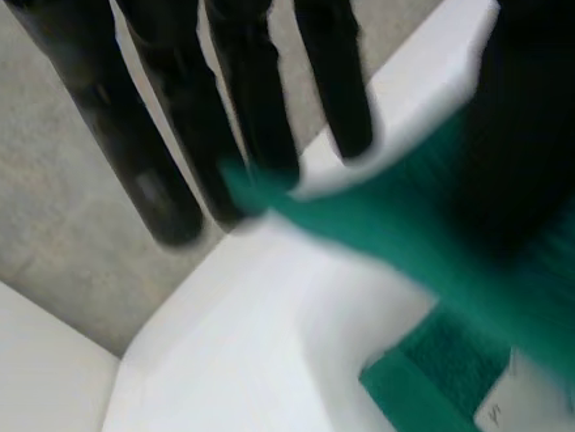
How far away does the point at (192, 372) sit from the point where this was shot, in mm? 364
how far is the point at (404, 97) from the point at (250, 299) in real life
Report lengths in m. 0.204
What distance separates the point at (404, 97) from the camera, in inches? 16.5
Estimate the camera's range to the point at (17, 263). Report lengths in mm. 549
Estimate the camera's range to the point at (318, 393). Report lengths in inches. 8.9
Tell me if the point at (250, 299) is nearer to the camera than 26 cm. no
